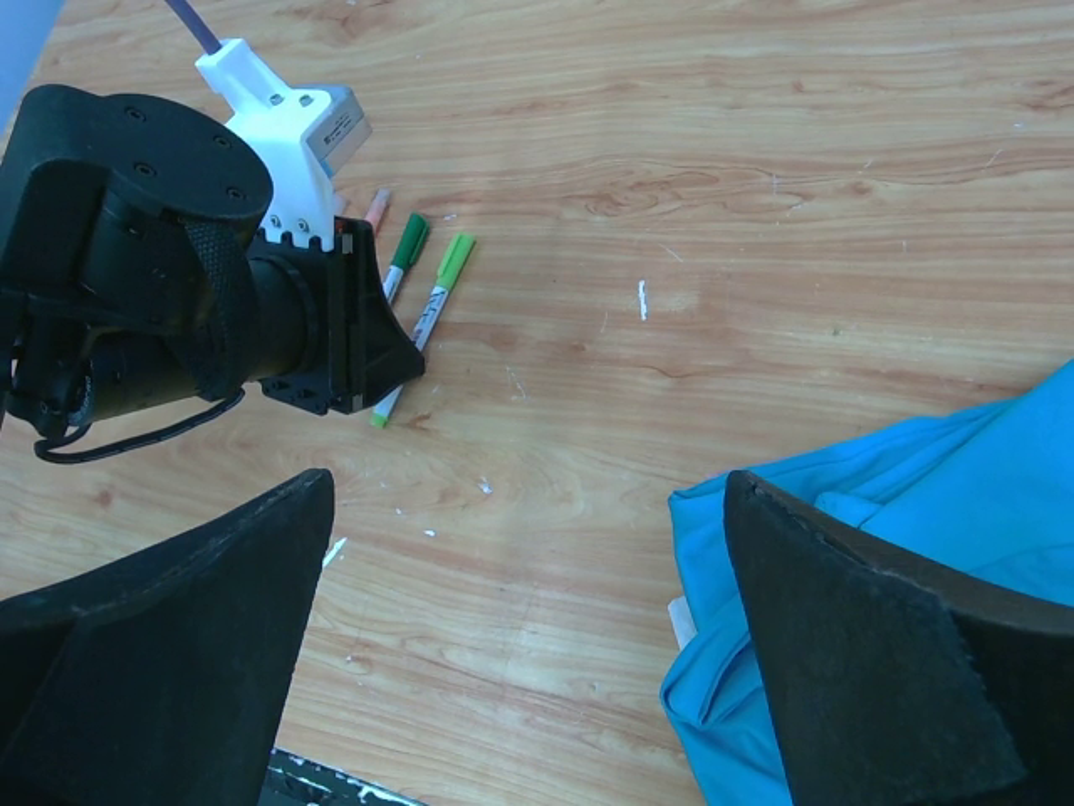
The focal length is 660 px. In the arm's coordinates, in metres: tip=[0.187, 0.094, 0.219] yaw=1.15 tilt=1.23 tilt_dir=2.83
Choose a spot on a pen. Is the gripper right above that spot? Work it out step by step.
Pen: at (464, 242)
Going straight down, the gripper lands at: (646, 568)
Offset right in the image ≈ -0.108 m
Offset up in the image ≈ 0.214 m
Image right, in the arm's axes = (cos(yaw), sin(yaw)) = (cos(1.15), sin(1.15)) = (0.408, 0.913)
Image up, in the arm's axes = (-sin(yaw), cos(yaw)) = (-0.913, 0.408)
Move = offset right × image right + offset up × image up = -0.108 × (0.408, 0.913) + 0.214 × (-0.913, 0.408) = (-0.239, -0.011) m
Goal = tip + move = (0.187, 0.094) + (-0.239, -0.011) = (-0.052, 0.083) m
Length of the move = √((-0.239)² + (-0.011)²) = 0.239 m
Lined up (within 0.02 m)? 0.239 ≥ 0.02, so no
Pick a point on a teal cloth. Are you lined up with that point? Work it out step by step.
Teal cloth: at (967, 487)
Going straight down, the gripper lands at: (646, 568)
Offset right in the image ≈ 0.141 m
Offset up in the image ≈ 0.024 m
Image right, in the arm's axes = (cos(yaw), sin(yaw)) = (cos(1.15), sin(1.15)) = (0.408, 0.913)
Image up, in the arm's axes = (-sin(yaw), cos(yaw)) = (-0.913, 0.408)
Move = offset right × image right + offset up × image up = 0.141 × (0.408, 0.913) + 0.024 × (-0.913, 0.408) = (0.036, 0.139) m
Goal = tip + move = (0.187, 0.094) + (0.036, 0.139) = (0.223, 0.233) m
Length of the move = √(0.036² + 0.139²) = 0.144 m
Lined up (within 0.02 m)? 0.144 ≥ 0.02, so no
